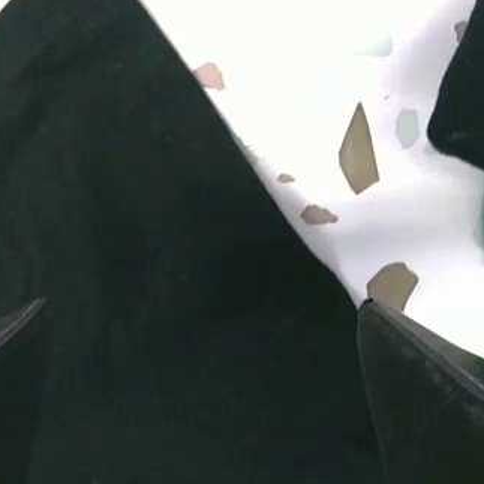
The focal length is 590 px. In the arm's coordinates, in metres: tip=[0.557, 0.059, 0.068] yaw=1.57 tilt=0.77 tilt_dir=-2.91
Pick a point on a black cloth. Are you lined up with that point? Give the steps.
Black cloth: pixel (66, 168)
Spot straight below the gripper: (238, 277)
Offset right in the picture ≈ -0.060 m
Offset up in the picture ≈ 0.036 m
Picture right, in the arm's axes = (cos(yaw), sin(yaw)) = (cos(1.57), sin(1.57)) = (0.001, 1.000)
Picture up, in the arm's axes = (-sin(yaw), cos(yaw)) = (-1.000, 0.001)
Move = offset right · picture right + offset up · picture up = -0.060 · (0.001, 1.000) + 0.036 · (-1.000, 0.001) = (-0.036, -0.060) m
Goal = tip + move = (0.557, 0.059) + (-0.036, -0.060) = (0.521, -0.001) m
Distance to move = √((-0.036)² + (-0.060)²) = 0.070 m
Lined up (within 0.02 m)? 0.070 ≥ 0.02, so no
